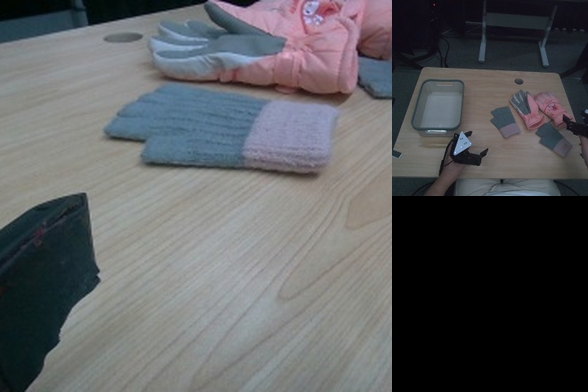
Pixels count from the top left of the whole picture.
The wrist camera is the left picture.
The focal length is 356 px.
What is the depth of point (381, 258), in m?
0.168
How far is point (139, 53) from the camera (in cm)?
40.8
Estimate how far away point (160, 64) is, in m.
0.328
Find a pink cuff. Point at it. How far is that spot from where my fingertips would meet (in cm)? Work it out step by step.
Where the fingertips would meet: at (263, 219), depth ≈ 11.4 cm
Pink cuff: at (291, 136), depth ≈ 22.9 cm
Ahead = object depth - fingertip depth = 22.9 - 11.4 = 11.5 cm
Right of the fingertips ≈ 2.8 cm
Down from the fingertips ≈ -4.6 cm
Distance = sqrt(ahead^2 + right^2 + down^2) = sqrt(11.5^2 + 2.8^2 + (-4.6)^2) = 12.7 cm
